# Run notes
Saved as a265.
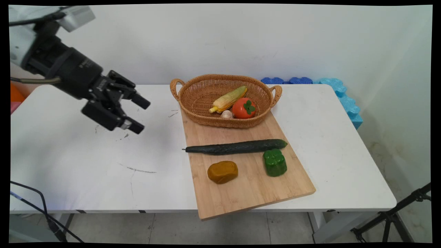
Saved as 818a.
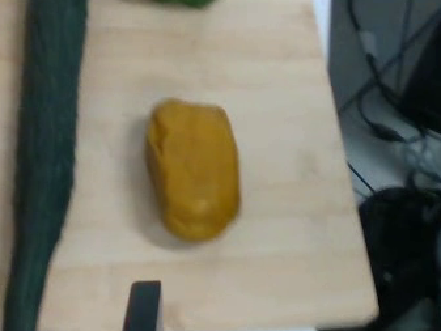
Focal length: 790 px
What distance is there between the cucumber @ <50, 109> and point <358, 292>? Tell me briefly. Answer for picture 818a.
approx 22.4 centimetres

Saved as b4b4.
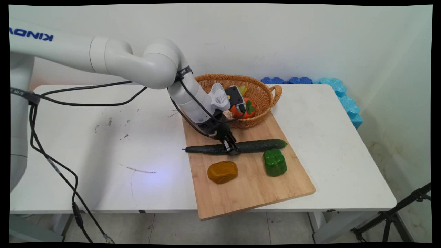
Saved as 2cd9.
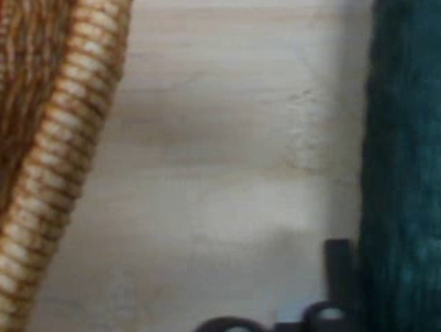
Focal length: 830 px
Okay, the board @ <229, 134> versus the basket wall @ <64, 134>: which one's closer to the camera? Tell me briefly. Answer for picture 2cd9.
It looks like the basket wall is nearer.

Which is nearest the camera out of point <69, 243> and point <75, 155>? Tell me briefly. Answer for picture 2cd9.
It's point <75, 155>.

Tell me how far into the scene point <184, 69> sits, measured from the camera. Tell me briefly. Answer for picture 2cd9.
That's 23.9 centimetres.

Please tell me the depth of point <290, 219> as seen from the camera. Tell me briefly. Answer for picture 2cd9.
I'd say 23.0 centimetres.

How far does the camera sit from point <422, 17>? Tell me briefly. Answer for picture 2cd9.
Somewhere near 19.0 centimetres.

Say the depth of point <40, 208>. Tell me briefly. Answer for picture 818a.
Somewhere near 44.8 centimetres.

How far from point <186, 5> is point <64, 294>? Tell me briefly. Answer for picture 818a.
Somewhere around 23.2 centimetres.

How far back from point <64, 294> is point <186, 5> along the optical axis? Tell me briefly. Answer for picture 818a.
I'd say 11.4 centimetres.

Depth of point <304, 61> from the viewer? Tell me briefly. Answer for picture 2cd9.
Estimated at 23.7 centimetres.

